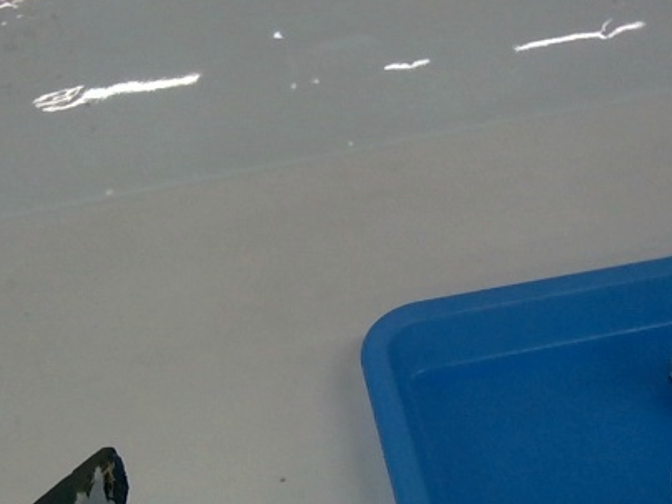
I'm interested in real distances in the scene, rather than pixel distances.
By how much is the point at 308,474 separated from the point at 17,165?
344mm

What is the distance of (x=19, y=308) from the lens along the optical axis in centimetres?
43.0

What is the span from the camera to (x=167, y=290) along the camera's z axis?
1.413ft

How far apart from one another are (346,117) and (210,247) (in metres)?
0.159

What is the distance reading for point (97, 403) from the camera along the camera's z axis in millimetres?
362

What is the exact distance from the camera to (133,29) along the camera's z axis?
49.8 cm

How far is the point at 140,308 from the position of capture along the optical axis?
0.420m

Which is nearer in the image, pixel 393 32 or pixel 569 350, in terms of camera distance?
pixel 569 350

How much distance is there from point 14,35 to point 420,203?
0.306m

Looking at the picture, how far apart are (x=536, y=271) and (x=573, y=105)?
219 mm

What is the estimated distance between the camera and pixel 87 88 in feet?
1.657

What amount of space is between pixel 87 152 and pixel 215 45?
125mm

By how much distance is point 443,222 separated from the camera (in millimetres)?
461

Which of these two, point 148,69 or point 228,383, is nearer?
point 228,383

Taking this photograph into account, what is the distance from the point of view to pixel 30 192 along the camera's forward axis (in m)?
0.518

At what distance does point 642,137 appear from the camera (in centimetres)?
52.6

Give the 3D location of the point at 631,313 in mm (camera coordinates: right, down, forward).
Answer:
(160, 34, 360)

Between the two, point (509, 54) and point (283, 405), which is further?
point (509, 54)

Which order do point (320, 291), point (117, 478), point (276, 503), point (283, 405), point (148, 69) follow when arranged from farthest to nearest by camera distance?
1. point (148, 69)
2. point (320, 291)
3. point (283, 405)
4. point (276, 503)
5. point (117, 478)

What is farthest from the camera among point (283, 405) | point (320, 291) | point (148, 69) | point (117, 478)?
point (148, 69)

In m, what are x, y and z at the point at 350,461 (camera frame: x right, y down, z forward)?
(0.007, 0.102, 0.318)

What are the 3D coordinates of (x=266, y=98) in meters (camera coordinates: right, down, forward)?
(-0.052, -0.115, 0.526)

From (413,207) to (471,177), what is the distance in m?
0.056
